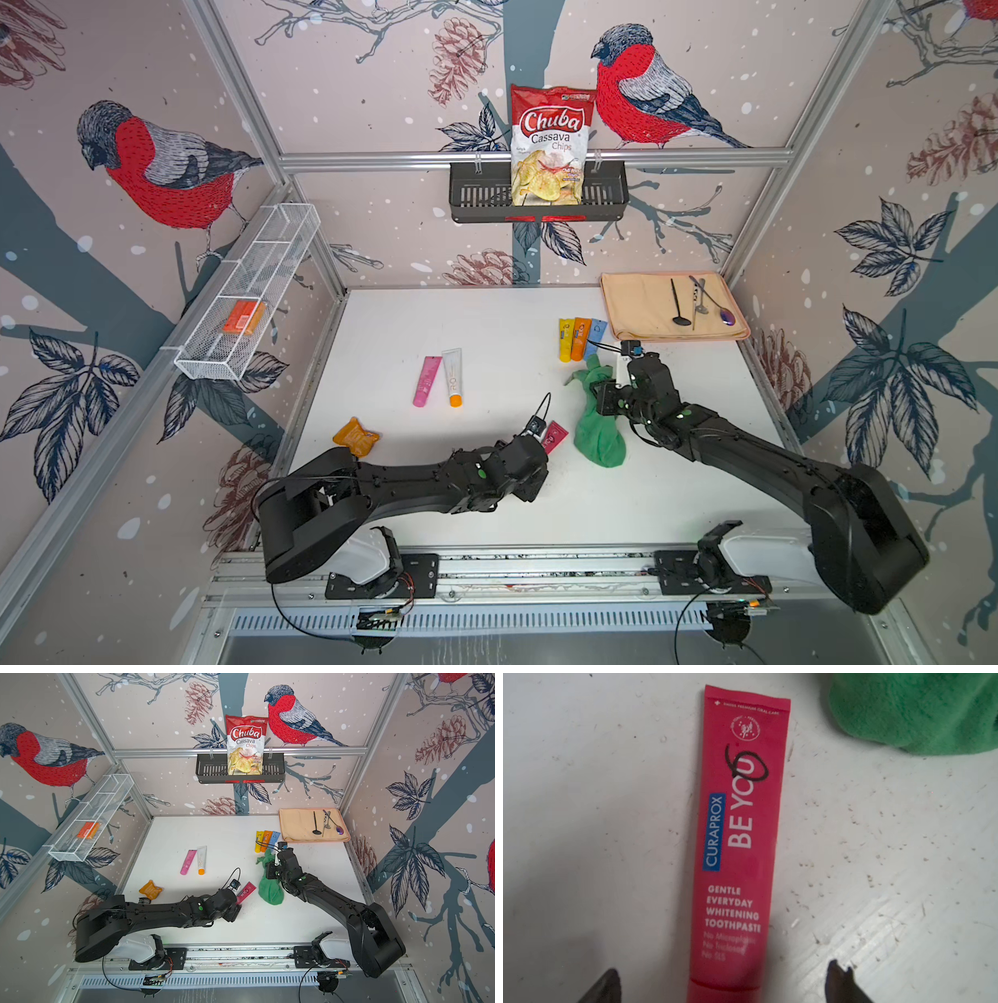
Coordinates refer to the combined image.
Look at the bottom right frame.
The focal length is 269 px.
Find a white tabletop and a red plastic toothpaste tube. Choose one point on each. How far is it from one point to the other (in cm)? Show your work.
White tabletop: at (504, 756), depth ≈ 13.8 cm
Red plastic toothpaste tube: at (737, 860), depth ≈ 11.3 cm
Offset across the image ≈ 12.7 cm
Depth offset = 13.8 − 11.3 = 2.5 cm
Total distance = √(offset across the image² + depth offset²) = √(12.7² + 2.5²) = 12.9 cm
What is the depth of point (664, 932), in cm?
12.1
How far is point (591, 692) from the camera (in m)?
0.143
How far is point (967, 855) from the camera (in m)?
0.125
